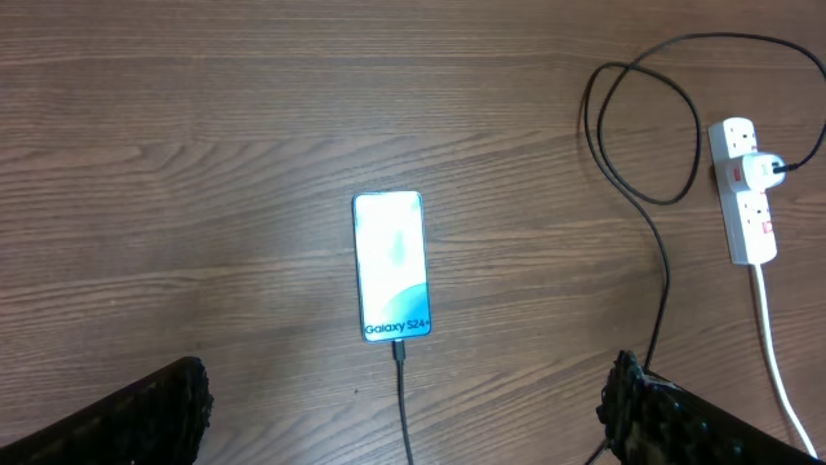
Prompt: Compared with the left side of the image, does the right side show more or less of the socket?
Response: more

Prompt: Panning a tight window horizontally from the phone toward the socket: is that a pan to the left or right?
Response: right

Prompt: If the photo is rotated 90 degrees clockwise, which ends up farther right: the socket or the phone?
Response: the socket

